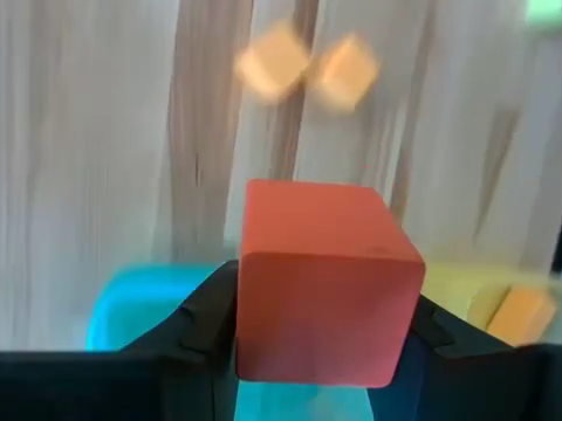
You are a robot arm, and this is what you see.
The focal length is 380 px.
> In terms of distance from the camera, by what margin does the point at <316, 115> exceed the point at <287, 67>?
~0.05 metres
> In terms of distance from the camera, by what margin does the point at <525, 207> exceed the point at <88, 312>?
~0.15 metres
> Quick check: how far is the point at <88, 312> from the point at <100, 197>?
~0.07 metres
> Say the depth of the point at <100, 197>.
~0.21 metres
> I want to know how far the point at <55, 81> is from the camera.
~0.19 metres
